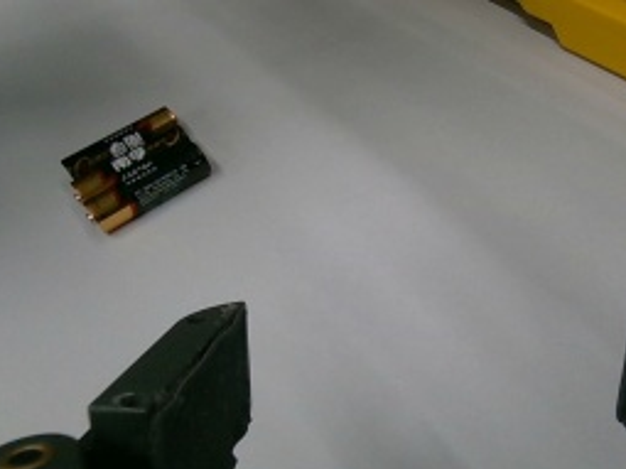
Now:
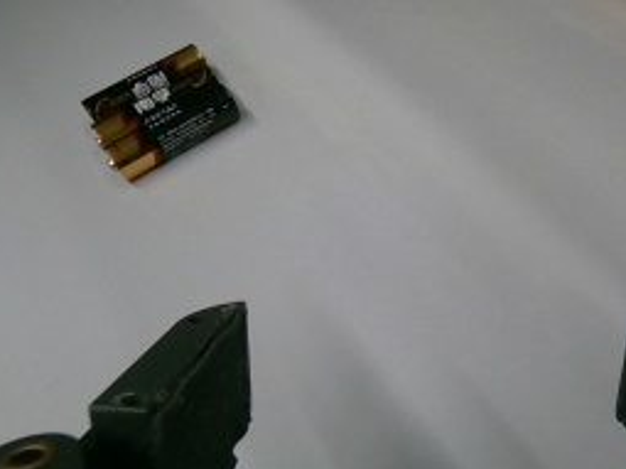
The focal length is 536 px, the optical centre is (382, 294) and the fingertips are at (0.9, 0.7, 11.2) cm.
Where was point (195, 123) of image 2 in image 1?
[170, 179]
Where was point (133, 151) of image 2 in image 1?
[112, 205]
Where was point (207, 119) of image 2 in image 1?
[180, 174]
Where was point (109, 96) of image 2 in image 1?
[87, 156]
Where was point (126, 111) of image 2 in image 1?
[104, 169]
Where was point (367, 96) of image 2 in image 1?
[329, 151]
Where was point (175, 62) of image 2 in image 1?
[149, 123]
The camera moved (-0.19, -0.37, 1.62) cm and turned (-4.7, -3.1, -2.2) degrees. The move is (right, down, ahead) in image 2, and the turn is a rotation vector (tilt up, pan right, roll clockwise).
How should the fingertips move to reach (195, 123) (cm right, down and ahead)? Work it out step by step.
Match in image 1: (170, 179)
Lens distortion: small
Corrected for the turn = (170, 179) rotated by (4.7, 3.1, 2.2) degrees = (204, 127)
Shift in x = 204 − 195 = 9 px, too small to triangulate
Depth ≈ 19.9 cm
Right of the camera = (x − centre x) × depth ÷ focal length = (195 − 382) × 19.9 ÷ 536 = -6.9 cm
Down from the camera = (y − centre y) × depth ÷ focal length = (123 − 294) × 19.9 ÷ 536 = -6.3 cm
From the fingertips = (right, down, depth) − fingertips = (-6.9, -6.3, 19.9) − (0.9, 0.7, 11.2) = (-7.8, -7.0, 8.7) cm
Would closing now pinch that exact spot? no
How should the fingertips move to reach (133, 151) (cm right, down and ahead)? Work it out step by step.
Match in image 1: (112, 205)
Lens distortion: small
Corrected for the turn = (112, 205) rotated by (4.7, 3.1, 2.2) degrees = (147, 152)
Shift in x = 147 − 133 = 14 px
Pixels from centre = 147 − 382 = -235 px
Depth = (focal length × move right − pixels from centre × move ahead) ÷ shift = (536 × (-0.19) − (-235) × 1.62) ÷ 14 = (-101.84 − (-380.7)) ÷ 14 = 278.86 ÷ 14 = 19.9 cm
Right of the camera = (x − centre x) × depth ÷ focal length = (133 − 382) × 19.9 ÷ 536 = -9.2 cm
Down from the camera = (y − centre y) × depth ÷ focal length = (151 − 294) × 19.9 ÷ 536 = -5.3 cm
From the fingertips = (right, down, depth) − fingertips = (-9.2, -5.3, 19.9) − (0.9, 0.7, 11.2) = (-10.1, -6.0, 8.7) cm
Would closing now pinch that exact spot? no
